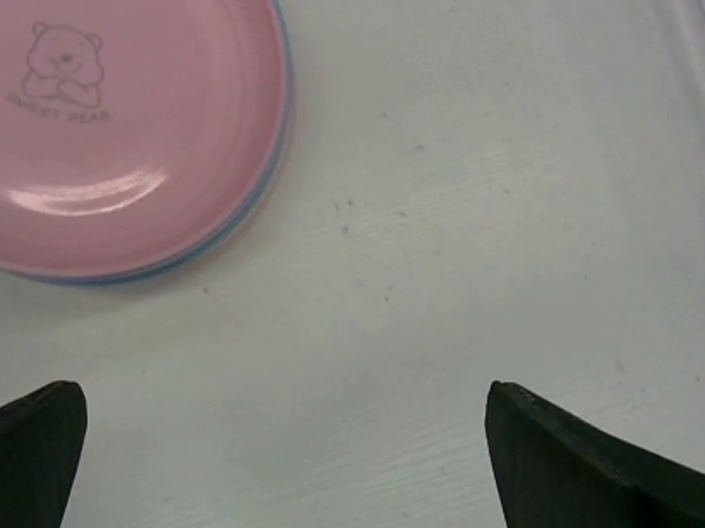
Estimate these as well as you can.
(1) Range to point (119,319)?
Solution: 35.4 centimeters.
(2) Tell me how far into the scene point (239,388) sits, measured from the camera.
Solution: 35.9 centimeters.
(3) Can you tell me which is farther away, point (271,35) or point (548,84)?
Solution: Point (548,84).
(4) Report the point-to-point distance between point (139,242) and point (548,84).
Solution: 25.0 centimeters.
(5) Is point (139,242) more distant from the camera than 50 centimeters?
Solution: No.
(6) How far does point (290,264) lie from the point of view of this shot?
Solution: 37.1 centimeters.
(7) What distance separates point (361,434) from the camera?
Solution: 36.7 centimeters.
